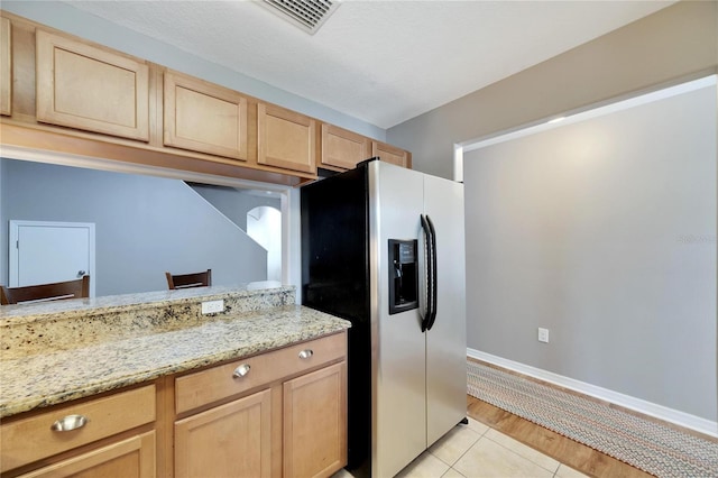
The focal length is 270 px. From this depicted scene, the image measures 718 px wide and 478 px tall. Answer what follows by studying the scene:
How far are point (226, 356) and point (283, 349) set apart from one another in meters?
0.27

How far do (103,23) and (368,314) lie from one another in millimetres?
2129

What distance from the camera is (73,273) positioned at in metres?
1.78

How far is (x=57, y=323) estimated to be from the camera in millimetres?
1266

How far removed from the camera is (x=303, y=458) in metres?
1.39

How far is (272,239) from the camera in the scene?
2.33m

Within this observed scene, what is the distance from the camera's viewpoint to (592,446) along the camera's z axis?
179cm

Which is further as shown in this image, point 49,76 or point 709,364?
point 709,364

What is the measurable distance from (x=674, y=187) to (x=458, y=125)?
5.43 feet

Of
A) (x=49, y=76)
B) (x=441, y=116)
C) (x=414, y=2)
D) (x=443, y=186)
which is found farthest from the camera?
(x=441, y=116)

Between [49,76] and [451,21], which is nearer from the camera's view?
[49,76]

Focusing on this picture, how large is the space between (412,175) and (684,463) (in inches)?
94.0

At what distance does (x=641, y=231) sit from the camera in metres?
2.17

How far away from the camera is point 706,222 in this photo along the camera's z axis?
191cm

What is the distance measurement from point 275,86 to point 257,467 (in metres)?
2.36

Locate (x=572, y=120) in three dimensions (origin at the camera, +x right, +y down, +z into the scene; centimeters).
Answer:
(195, -108, 248)

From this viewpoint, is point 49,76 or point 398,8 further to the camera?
point 398,8

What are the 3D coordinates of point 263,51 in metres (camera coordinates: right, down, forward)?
(-0.60, -1.17, 1.69)

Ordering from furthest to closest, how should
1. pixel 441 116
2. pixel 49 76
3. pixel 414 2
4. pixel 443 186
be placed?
pixel 441 116 > pixel 443 186 > pixel 414 2 > pixel 49 76

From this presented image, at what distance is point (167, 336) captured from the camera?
1.38 m

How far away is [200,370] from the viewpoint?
1.11m

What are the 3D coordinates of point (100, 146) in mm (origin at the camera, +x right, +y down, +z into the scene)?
(-1237, -443, 1297)

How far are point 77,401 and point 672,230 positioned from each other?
139 inches
